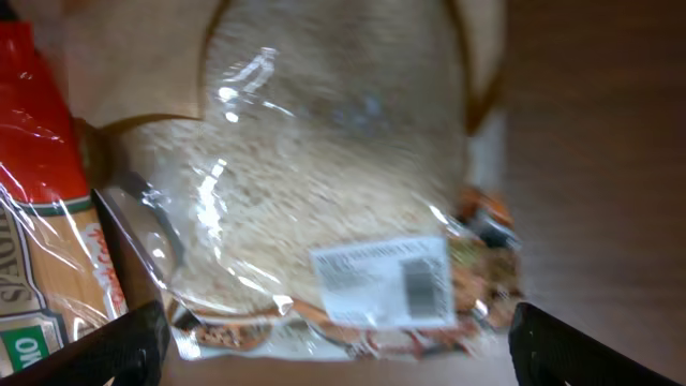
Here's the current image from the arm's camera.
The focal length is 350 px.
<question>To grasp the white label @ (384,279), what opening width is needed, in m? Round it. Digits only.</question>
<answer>0.05</answer>
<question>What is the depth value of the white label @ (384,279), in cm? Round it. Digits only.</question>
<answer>13</answer>
